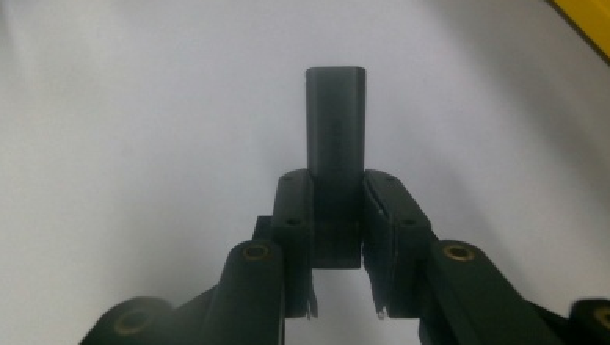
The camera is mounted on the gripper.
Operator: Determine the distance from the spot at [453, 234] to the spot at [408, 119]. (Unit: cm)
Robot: 6.5 cm
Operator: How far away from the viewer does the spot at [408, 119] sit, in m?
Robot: 0.187 m
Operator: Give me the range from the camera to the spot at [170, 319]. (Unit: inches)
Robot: 2.3 in
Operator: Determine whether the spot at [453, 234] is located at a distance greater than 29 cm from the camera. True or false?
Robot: false
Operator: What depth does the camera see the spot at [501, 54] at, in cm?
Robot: 19.6 cm
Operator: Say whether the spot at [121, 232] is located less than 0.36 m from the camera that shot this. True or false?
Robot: true
